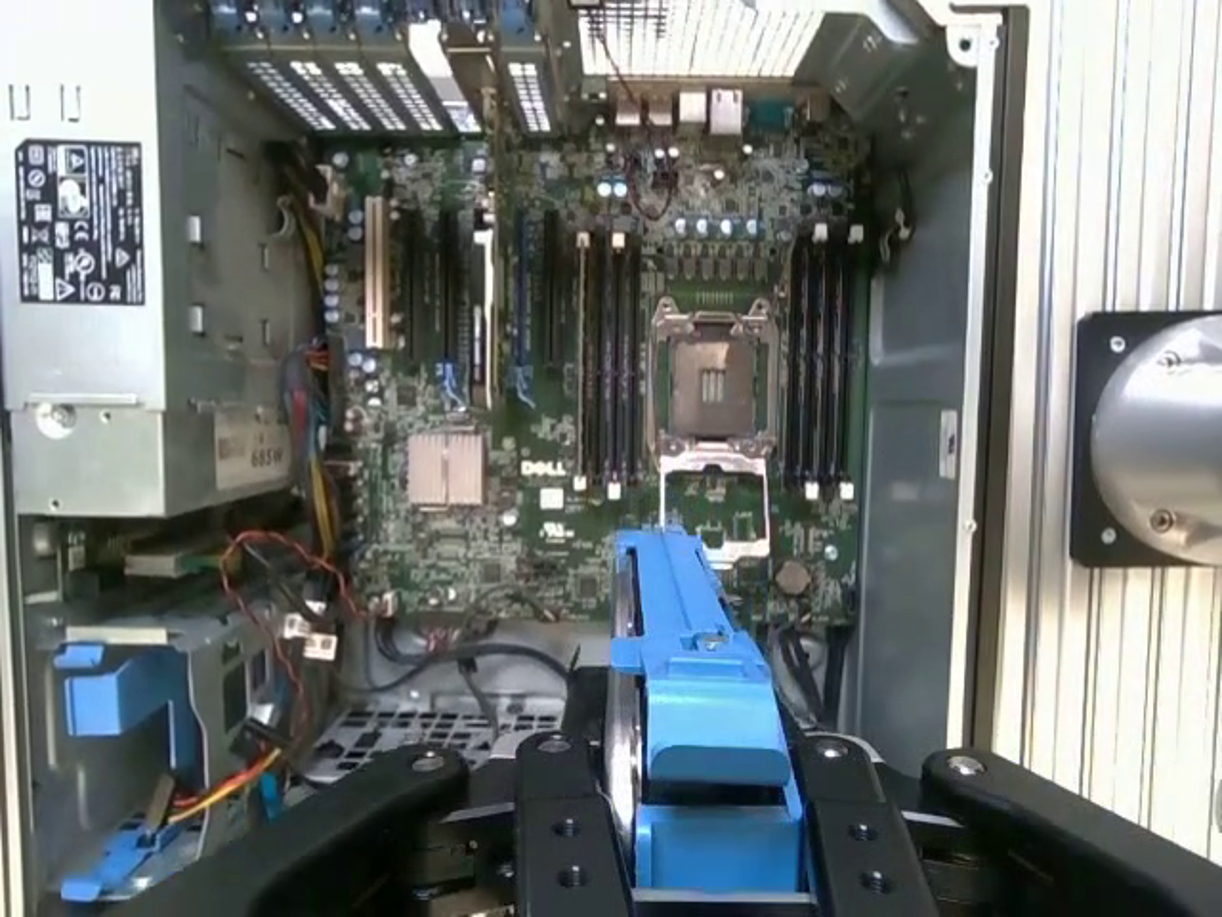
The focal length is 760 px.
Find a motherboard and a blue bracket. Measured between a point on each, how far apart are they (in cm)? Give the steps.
Motherboard: pixel (600, 335), depth: about 44.8 cm
Blue bracket: pixel (107, 702), depth: about 32.7 cm
Offset in the image plane: about 28.0 cm
Depth offset = 44.8 - 32.7 = 12.1 cm
Total distance = sqrt(offset in the image plane^2 + depth offset^2) = sqrt(28.0^2 + 12.1^2) = 30.5 cm
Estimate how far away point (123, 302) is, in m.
0.30
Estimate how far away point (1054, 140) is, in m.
0.46
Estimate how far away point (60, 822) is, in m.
0.34
